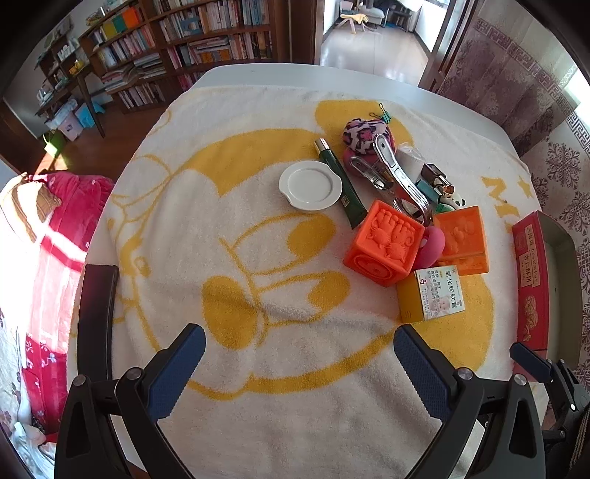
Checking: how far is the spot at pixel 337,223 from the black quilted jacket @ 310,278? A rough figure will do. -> I can't spot any black quilted jacket.
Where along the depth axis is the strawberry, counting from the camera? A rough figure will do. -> I can't see the strawberry here.
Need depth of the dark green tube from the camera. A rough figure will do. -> 23 cm.
